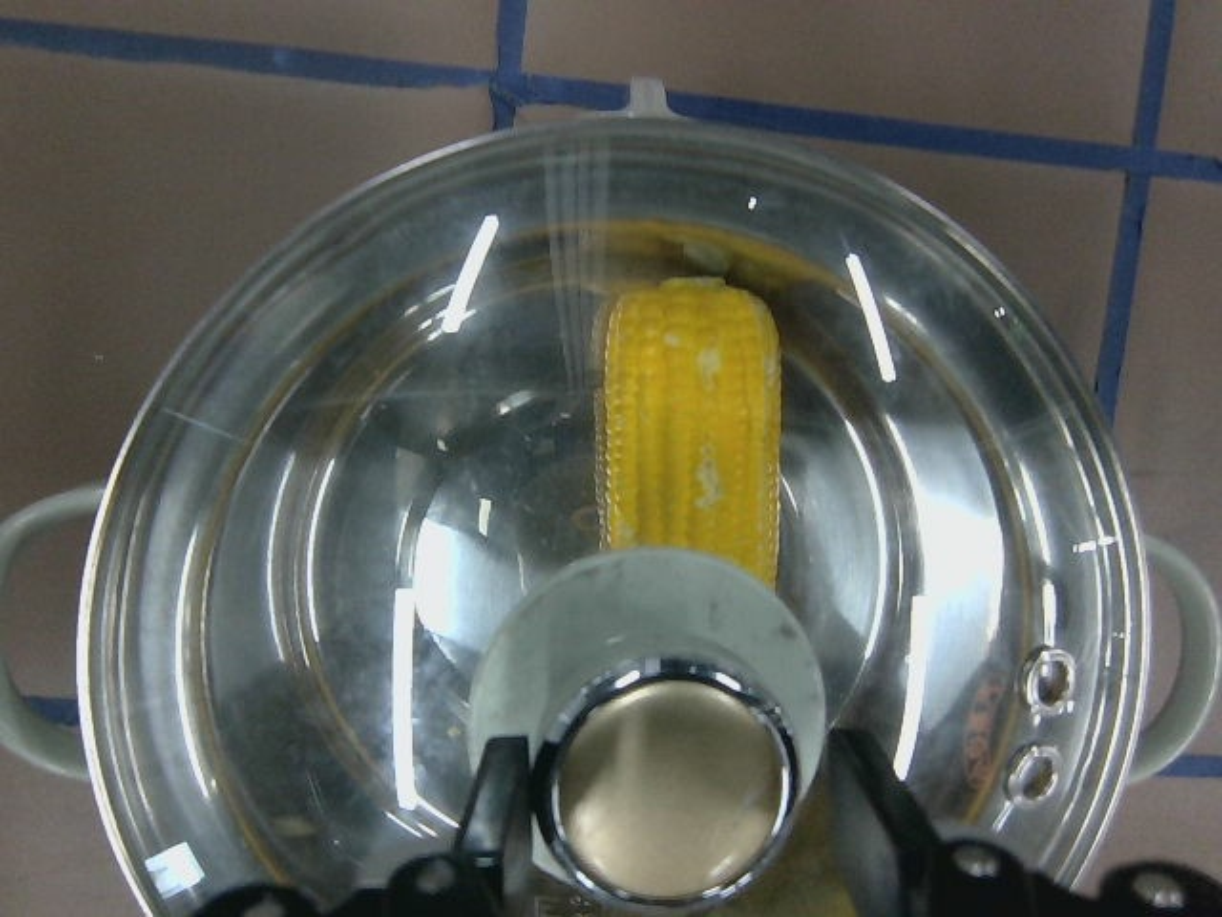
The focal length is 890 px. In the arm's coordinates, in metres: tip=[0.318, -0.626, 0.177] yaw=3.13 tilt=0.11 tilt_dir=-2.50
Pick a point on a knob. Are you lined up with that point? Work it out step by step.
Knob: pixel (663, 805)
Going straight down, the gripper lands at: (680, 778)
Gap right in the picture ≈ -0.005 m
Gap up in the picture ≈ 0.000 m
Picture right, in the arm's axes = (cos(yaw), sin(yaw)) = (cos(3.13), sin(3.13)) = (-1.000, 0.012)
Picture up, in the arm's axes = (-sin(yaw), cos(yaw)) = (-0.012, -1.000)
Move = gap right * picture right + gap up * picture up = -0.005 * (-1.000, 0.012) + 0.000 * (-0.012, -1.000) = (0.005, 0.000) m
Goal = tip + move = (0.318, -0.626) + (0.005, 0.000) = (0.323, -0.626) m
Length of the move = sqrt(0.005^2 + 0.000^2) = 0.005 m
Lined up (within 0.02 m)? 0.005 < 0.02, so yes
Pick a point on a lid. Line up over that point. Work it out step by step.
Lid: pixel (287, 574)
Going straight down, the gripper lands at: (680, 778)
Gap right in the picture ≈ -0.091 m
Gap up in the picture ≈ 0.026 m
Picture right, in the arm's axes = (cos(yaw), sin(yaw)) = (cos(3.13), sin(3.13)) = (-1.000, 0.012)
Picture up, in the arm's axes = (-sin(yaw), cos(yaw)) = (-0.012, -1.000)
Move = gap right * picture right + gap up * picture up = -0.091 * (-1.000, 0.012) + 0.026 * (-0.012, -1.000) = (0.091, -0.027) m
Goal = tip + move = (0.318, -0.626) + (0.091, -0.027) = (0.409, -0.653) m
Length of the move = sqrt(0.091^2 + (-0.027)^2) = 0.095 m
Lined up before moving (within 0.02 m)? 0.095 >= 0.02, so no
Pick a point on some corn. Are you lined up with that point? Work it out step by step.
Corn: pixel (694, 438)
Going straight down, the gripper lands at: (680, 778)
Gap right in the picture ≈ 0.016 m
Gap up in the picture ≈ 0.059 m
Picture right, in the arm's axes = (cos(yaw), sin(yaw)) = (cos(3.13), sin(3.13)) = (-1.000, 0.012)
Picture up, in the arm's axes = (-sin(yaw), cos(yaw)) = (-0.012, -1.000)
Move = gap right * picture right + gap up * picture up = 0.016 * (-1.000, 0.012) + 0.059 * (-0.012, -1.000) = (-0.017, -0.059) m
Goal = tip + move = (0.318, -0.626) + (-0.017, -0.059) = (0.301, -0.685) m
Length of the move = sqrt((-0.017)^2 + (-0.059)^2) = 0.061 m
Lined up (within 0.02 m)? 0.061 >= 0.02, so no
